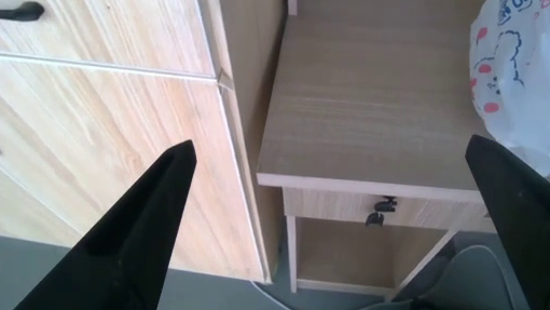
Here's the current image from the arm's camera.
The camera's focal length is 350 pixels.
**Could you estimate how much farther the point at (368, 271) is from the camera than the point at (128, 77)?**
55.0 cm

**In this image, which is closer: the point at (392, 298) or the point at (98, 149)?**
the point at (98, 149)

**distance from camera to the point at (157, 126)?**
47.2 cm

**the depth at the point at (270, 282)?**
103.9 cm

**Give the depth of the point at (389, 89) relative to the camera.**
52.3 cm

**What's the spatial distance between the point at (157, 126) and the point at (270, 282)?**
71.4 cm

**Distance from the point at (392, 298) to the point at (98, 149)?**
84.3 cm

